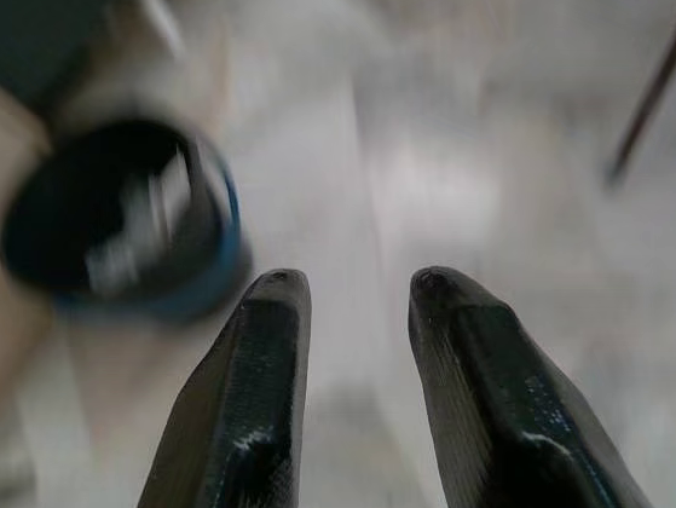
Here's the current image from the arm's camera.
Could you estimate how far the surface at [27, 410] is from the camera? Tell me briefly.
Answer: Roughly 850 mm.
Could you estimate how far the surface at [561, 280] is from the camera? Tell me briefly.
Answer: Roughly 774 mm.
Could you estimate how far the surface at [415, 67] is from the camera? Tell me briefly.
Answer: Roughly 934 mm.
